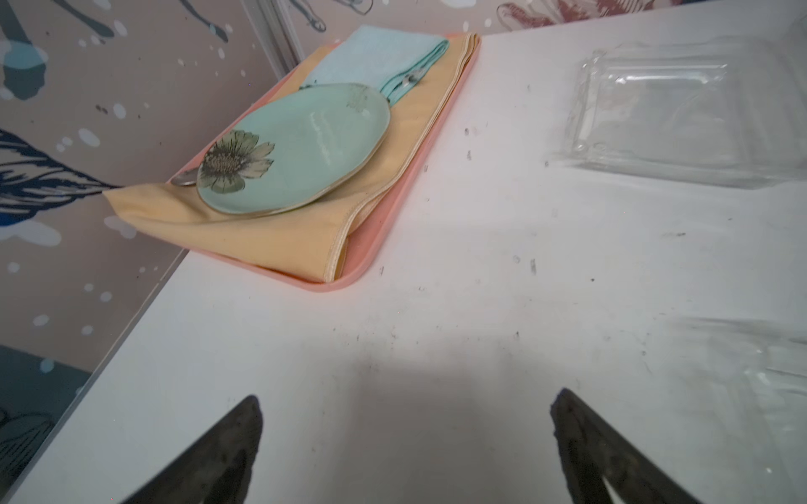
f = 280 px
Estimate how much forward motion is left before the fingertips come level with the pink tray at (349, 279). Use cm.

roughly 10.0 cm

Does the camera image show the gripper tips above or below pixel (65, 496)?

above

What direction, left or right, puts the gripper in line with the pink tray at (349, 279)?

left

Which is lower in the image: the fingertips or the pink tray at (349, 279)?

the fingertips

